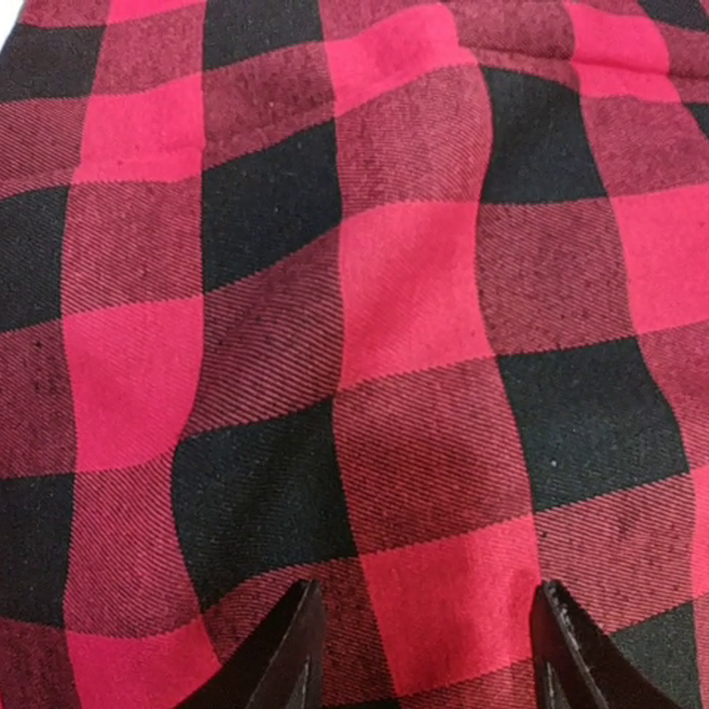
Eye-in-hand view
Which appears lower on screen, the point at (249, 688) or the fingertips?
the point at (249, 688)

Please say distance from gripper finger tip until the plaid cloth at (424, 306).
around 66 mm

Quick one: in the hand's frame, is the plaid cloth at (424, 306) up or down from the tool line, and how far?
up: 46 mm

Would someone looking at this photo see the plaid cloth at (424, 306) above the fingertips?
yes

